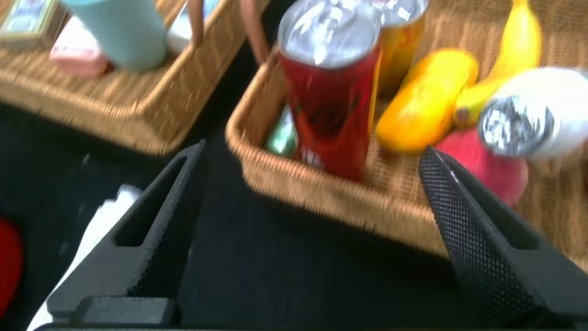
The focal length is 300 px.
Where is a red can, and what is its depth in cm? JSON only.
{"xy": [329, 28], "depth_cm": 14.5}
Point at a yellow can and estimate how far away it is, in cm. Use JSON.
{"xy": [405, 26], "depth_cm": 22.8}
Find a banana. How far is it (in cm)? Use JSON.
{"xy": [519, 55], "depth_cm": 27.4}
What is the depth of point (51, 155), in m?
0.313
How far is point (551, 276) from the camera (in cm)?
7.2
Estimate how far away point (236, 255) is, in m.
0.255
